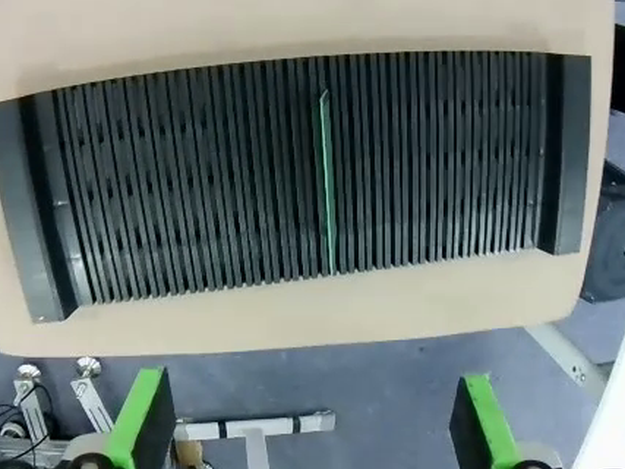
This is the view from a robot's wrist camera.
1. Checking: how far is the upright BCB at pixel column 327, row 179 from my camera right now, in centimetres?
40.2cm.
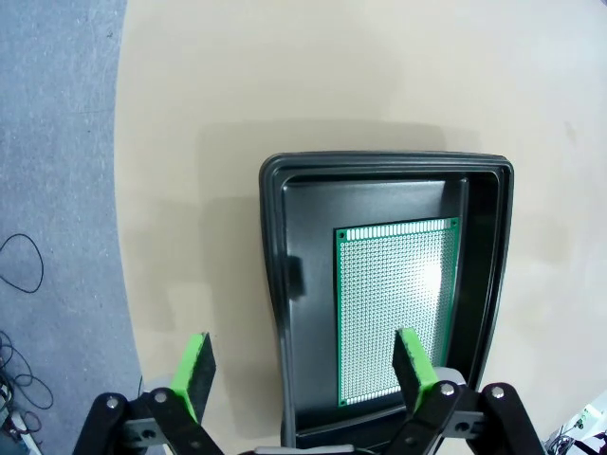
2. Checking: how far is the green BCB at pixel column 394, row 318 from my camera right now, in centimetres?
20.1cm.
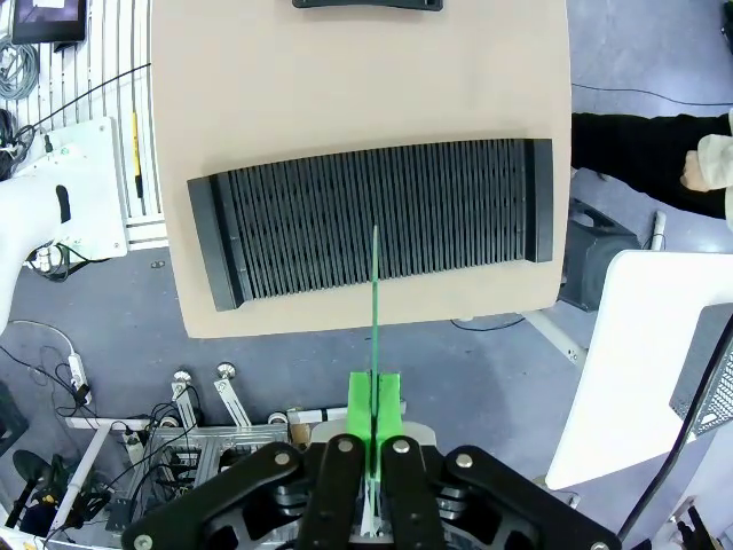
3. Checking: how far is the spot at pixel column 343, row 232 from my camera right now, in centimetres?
53.7cm.
